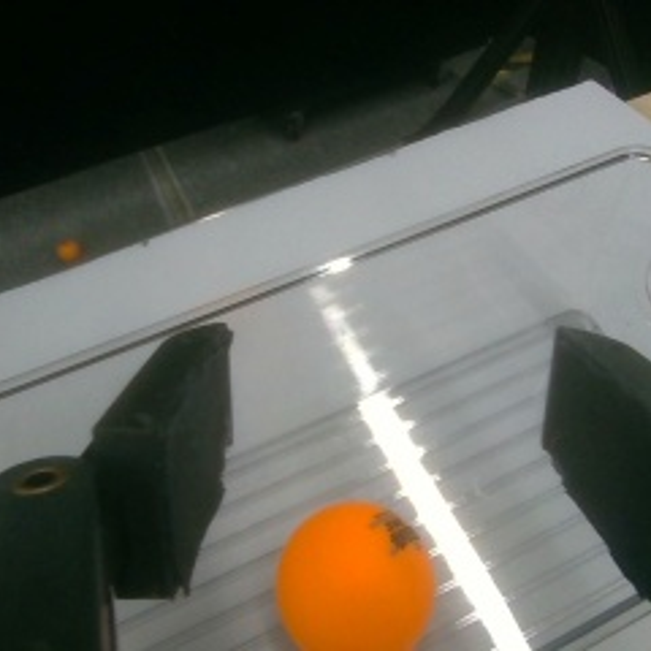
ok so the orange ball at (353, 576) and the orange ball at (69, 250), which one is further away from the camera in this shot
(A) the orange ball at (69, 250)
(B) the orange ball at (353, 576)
A
